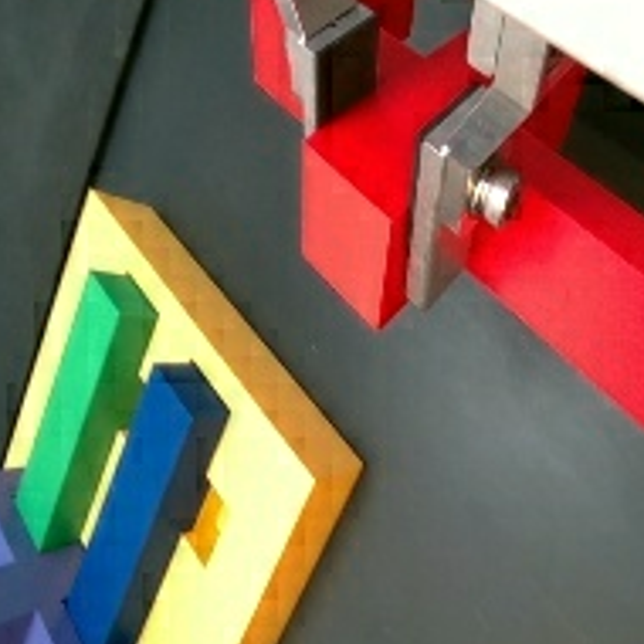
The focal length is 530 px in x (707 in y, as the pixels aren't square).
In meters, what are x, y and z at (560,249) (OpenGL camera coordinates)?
(0.064, 0.015, -0.140)

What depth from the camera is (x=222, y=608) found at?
293mm

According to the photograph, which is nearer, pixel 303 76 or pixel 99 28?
pixel 303 76

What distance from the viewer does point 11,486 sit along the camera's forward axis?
0.37m

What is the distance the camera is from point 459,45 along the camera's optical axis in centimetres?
18.0

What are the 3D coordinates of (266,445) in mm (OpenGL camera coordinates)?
(-29, -49, -280)

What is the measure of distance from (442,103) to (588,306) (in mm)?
62

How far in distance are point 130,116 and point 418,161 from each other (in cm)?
37.2

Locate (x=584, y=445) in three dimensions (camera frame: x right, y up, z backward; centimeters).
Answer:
(12.5, -4.4, -24.5)

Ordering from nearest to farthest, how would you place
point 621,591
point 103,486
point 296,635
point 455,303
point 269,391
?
point 621,591 → point 455,303 → point 269,391 → point 296,635 → point 103,486

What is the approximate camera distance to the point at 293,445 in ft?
0.90

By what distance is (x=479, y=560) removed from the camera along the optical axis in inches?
10.62

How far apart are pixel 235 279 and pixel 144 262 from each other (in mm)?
61

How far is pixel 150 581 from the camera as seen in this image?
31.2cm

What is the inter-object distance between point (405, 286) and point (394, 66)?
0.187 feet

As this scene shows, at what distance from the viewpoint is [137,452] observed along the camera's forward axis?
11.60 inches

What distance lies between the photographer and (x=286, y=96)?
0.660ft

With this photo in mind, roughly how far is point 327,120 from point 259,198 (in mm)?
215

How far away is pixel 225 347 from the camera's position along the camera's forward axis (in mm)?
312

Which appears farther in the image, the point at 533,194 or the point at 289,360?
the point at 289,360

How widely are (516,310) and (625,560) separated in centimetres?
14.3

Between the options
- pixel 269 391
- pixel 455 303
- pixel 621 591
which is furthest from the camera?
pixel 269 391

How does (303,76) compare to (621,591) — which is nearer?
(303,76)
